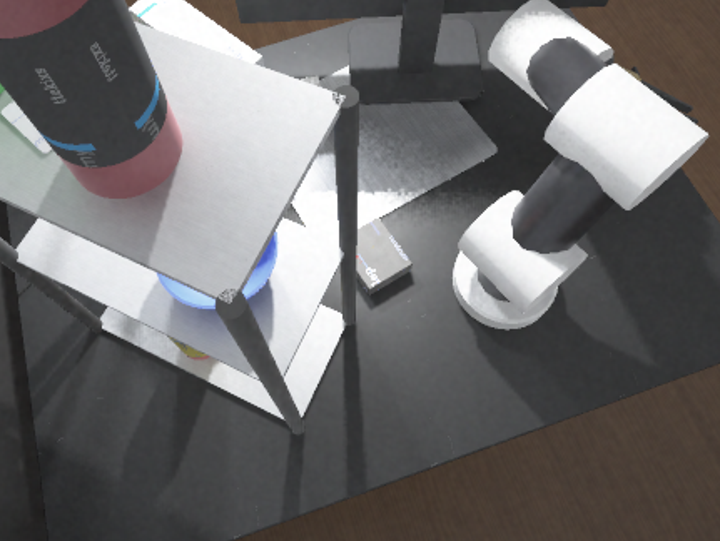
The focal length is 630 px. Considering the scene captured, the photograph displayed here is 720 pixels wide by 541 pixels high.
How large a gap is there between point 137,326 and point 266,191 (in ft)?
1.873

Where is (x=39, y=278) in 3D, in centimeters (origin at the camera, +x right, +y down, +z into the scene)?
(-36.7, 0.9, 70.2)

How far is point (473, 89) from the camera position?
1.040 meters

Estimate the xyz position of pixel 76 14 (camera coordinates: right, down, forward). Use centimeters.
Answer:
(-12.5, -11.3, 26.2)

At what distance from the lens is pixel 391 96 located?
103.4 cm

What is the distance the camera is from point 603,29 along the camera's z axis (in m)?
2.258

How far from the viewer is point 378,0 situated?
0.927 meters

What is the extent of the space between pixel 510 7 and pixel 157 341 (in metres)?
0.721

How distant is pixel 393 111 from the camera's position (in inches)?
40.75

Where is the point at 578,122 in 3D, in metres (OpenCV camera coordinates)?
(0.223, -0.153, 0.661)

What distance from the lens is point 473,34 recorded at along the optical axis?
1.082m

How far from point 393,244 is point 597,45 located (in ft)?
1.206

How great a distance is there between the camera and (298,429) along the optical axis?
2.666ft

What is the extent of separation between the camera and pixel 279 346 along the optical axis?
2.046 feet

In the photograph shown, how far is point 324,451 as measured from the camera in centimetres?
84.5
